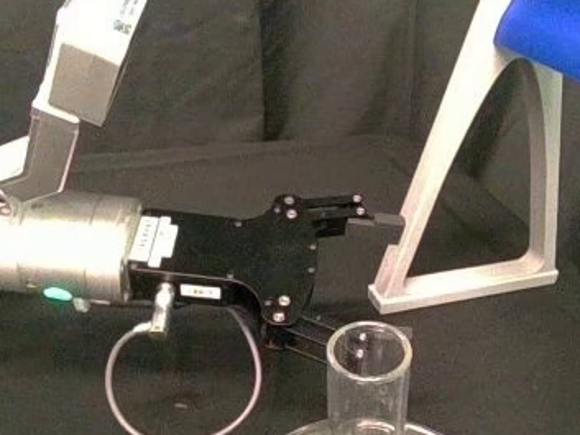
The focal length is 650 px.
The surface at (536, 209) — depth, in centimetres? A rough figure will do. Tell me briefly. It's 51 cm away.
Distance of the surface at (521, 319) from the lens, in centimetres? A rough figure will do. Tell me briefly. Estimated at 49 cm.
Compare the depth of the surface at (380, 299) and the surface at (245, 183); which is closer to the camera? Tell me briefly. It's the surface at (380, 299).
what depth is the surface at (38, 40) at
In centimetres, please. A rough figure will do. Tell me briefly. I'd say 70 cm.
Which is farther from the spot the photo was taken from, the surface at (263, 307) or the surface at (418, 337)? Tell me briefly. The surface at (418, 337) is further away.
